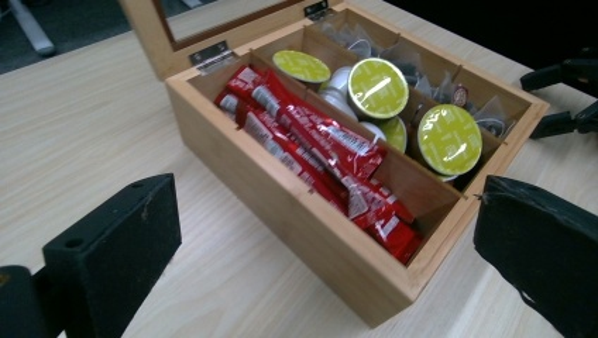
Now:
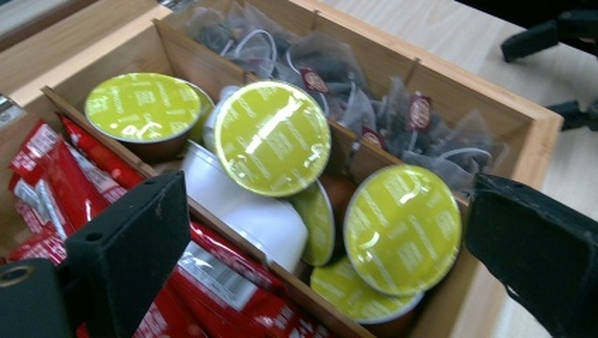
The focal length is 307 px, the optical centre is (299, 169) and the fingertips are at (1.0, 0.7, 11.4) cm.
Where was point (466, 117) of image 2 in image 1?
[489, 101]
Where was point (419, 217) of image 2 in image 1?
[459, 133]
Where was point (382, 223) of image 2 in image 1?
[439, 130]
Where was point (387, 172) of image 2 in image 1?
[442, 106]
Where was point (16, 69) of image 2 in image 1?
[238, 37]
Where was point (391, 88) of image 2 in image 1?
[443, 81]
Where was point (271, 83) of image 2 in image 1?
[380, 60]
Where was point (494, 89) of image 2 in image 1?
[508, 86]
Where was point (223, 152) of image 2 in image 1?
[351, 89]
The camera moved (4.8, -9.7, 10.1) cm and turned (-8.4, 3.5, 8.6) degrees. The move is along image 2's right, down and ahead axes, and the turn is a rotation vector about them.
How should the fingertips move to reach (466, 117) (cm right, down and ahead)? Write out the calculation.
Match in image 1: (489, 101)
Lens distortion: small
With the camera's turn undone = (489, 101) rotated by (8.4, -3.5, -8.6) degrees = (457, 28)
Parallax in y = 28 − 117 = -89 px
Pixels from centre = 28 − 169 = -141 px
Depth = (focal length × move down − pixels from centre × move ahead) ÷ parallax = (307 × (-9.7) − (-141) × 10.1) ÷ (-89) = (-2977.9 − (-1424.1)) ÷ (-89) = -1553.8 ÷ (-89) = 17.5 cm
Right of the camera = (x − centre x) × depth ÷ focal length = (466 − 299) × 17.5 ÷ 307 = 9.5 cm
Down from the camera = (y − centre y) × depth ÷ focal length = (117 − 169) × 17.5 ÷ 307 = -3.0 cm
Offset = (right, down, depth) − fingertips = (9.5, -3.0, 17.5) − (1.0, 0.7, 11.4) = (8.5, -3.7, 6.1) cm
Would the fingertips close on that exact spot? no
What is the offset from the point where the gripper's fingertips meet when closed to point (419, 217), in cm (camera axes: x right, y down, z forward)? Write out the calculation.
Match in image 1: (459, 133)
Lens distortion: small
With the camera's turn undone = (459, 133) rotated by (8.4, -3.5, -8.6) degrees = (430, 66)
Parallax in y = 66 − 217 = -151 px
Pixels from centre = 66 − 169 = -103 px
Depth = (focal length × move down − pixels from centre × move ahead) ÷ parallax = (307 × (-9.7) − (-103) × 10.1) ÷ (-151) = (-2977.9 − (-1040.3)) ÷ (-151) = -1937.6 ÷ (-151) = 12.8 cm
Right of the camera = (x − centre x) × depth ÷ focal length = (419 − 299) × 12.8 ÷ 307 = 5.0 cm
Down from the camera = (y − centre y) × depth ÷ focal length = (217 − 169) × 12.8 ÷ 307 = 2.0 cm
Offset = (right, down, depth) − fingertips = (5.0, 2.0, 12.8) − (1.0, 0.7, 11.4) = (4.0, 1.3, 1.4) cm
Would the fingertips close on that exact spot? maybe
